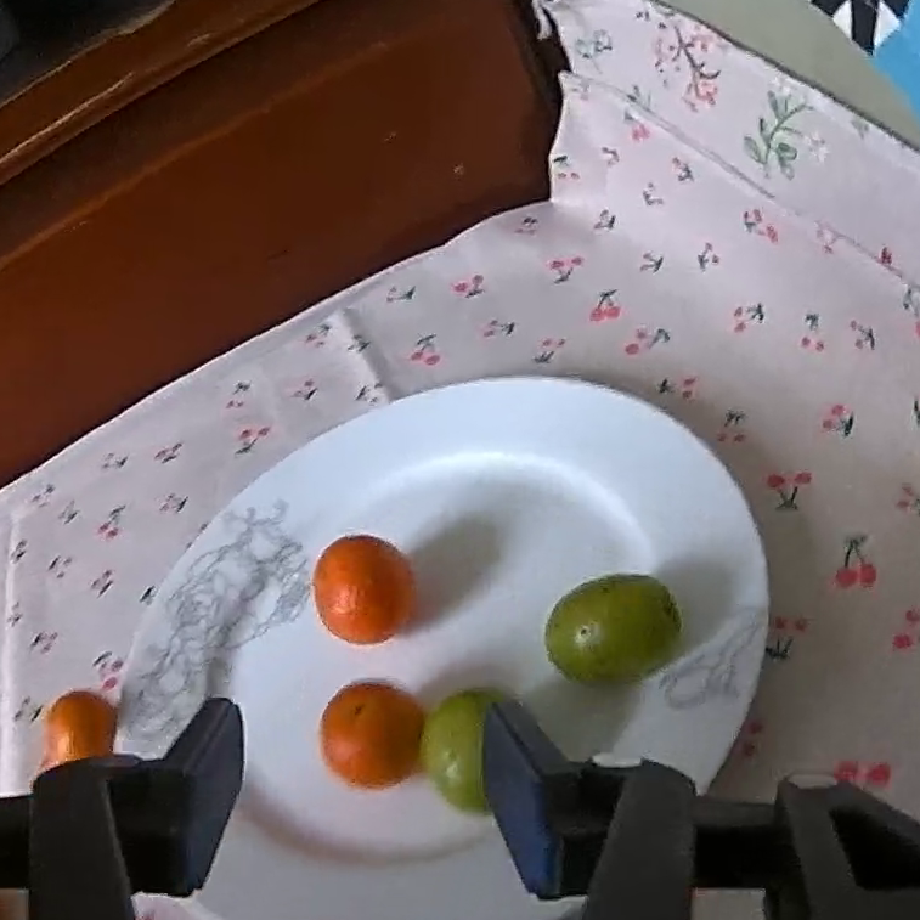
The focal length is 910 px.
Operator: True or false: from the camera, it is false that the orange at [363, 582] is right of the green fruit at [620, 626]?
Robot: true
Operator: If the green fruit at [620, 626] is going to bump into the orange at [363, 582] by moving sideways, it has to move which way in the picture, left or right?
Robot: left
